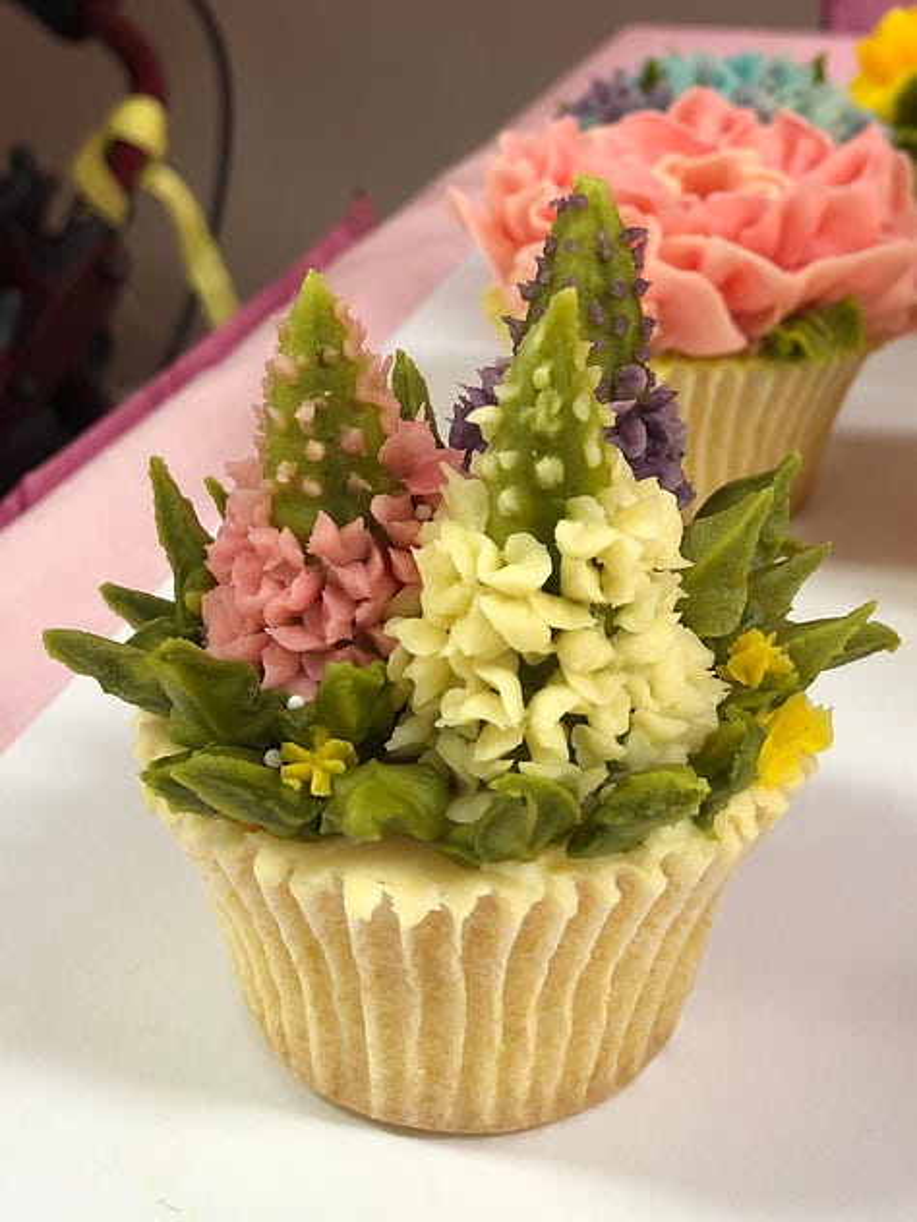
Give me the range from the camera to the green piped stem at [324, 416]. Tell me briefly.

Roughly 10.7 inches from the viewpoint.

Give me the range from the camera to the buttercream cupcake at [473, 706]. Tell me briefly.

Roughly 10.3 inches from the viewpoint.

Give me the range from the camera to the point at [904, 24]. Tell me briefly.

Roughly 19.3 inches from the viewpoint.

Give me the range from the camera to the fluted paper liner at [469, 961]. Tell me briefly.

Roughly 11.0 inches from the viewpoint.

Give me the range from the camera to the teal buttercream flower at [728, 82]. Tell me briefly.

Roughly 19.3 inches from the viewpoint.

Give me the range from the camera to the point at [842, 242]. Tell me briefly.

Roughly 15.7 inches from the viewpoint.

